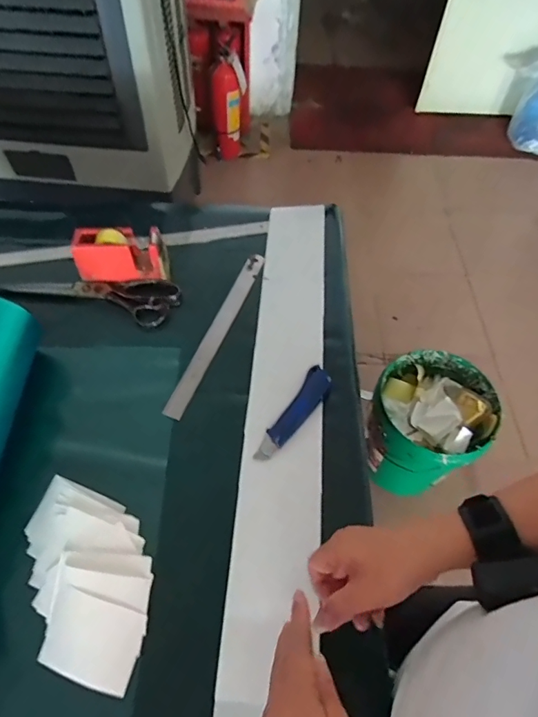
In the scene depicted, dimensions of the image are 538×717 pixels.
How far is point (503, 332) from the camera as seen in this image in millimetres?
1655

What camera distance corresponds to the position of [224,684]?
45.3 centimetres

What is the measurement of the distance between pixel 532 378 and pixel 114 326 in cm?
143.6

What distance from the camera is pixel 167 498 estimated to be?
21.85 inches

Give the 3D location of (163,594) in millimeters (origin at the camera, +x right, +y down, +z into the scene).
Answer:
(-116, 258, 499)

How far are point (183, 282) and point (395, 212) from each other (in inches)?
58.85

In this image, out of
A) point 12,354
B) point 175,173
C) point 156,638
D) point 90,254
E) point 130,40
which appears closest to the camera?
point 156,638

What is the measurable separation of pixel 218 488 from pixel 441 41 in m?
2.500

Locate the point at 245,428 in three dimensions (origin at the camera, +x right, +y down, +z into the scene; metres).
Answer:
(-0.032, 0.093, 0.604)

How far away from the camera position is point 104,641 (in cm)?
46.8

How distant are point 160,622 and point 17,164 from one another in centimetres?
138.6

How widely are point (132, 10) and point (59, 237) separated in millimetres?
586

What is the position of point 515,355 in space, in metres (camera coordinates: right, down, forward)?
(0.870, -0.011, 1.610)

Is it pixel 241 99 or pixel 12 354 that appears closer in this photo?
pixel 12 354

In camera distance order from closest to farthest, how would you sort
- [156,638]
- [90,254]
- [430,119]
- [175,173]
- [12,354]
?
[156,638] → [12,354] → [90,254] → [175,173] → [430,119]

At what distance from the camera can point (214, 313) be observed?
724mm

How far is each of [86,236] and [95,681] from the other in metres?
0.577

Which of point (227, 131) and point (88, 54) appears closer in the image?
point (88, 54)

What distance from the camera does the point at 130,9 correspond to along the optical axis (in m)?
1.017

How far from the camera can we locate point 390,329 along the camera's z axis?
168.8 cm

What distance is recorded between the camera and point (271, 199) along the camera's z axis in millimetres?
2128

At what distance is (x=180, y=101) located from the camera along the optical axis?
4.372 ft

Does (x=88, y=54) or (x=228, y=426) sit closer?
(x=228, y=426)
